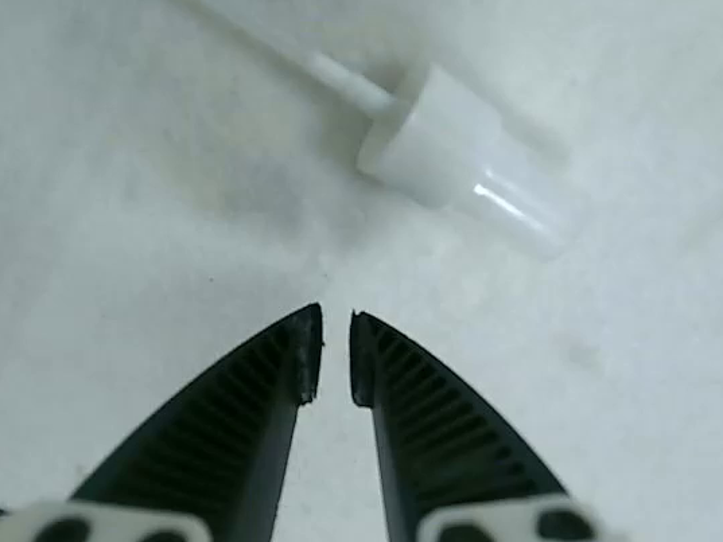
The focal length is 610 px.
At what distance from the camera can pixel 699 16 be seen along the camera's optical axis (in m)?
0.121

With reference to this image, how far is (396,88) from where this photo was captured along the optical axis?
0.127m

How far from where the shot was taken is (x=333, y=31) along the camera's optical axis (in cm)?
12.2

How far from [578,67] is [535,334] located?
0.066 meters

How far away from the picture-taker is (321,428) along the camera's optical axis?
0.174 metres

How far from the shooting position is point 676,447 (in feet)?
0.580

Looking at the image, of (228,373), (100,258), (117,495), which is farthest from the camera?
(100,258)

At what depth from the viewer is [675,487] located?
18.4cm

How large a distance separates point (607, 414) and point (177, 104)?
0.449 ft

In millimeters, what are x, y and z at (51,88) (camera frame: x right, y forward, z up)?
(-65, 127, 39)

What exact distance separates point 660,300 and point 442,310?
0.053 metres

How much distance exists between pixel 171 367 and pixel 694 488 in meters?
0.155

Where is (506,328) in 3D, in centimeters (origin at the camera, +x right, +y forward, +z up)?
(3.7, 15.7, -1.5)

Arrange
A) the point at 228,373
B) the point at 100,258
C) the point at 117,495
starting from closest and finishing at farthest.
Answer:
the point at 117,495 < the point at 228,373 < the point at 100,258

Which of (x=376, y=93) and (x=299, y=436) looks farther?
(x=299, y=436)

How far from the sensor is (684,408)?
17.0 centimetres

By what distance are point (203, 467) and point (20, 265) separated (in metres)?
0.091

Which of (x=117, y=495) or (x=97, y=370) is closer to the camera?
(x=117, y=495)

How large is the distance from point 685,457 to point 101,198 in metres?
0.172

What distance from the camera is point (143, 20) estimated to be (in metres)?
0.121

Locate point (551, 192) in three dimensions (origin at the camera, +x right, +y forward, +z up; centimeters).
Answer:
(3.9, 12.6, 1.6)

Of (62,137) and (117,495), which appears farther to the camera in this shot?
(62,137)

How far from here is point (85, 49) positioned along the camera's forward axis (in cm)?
12.4
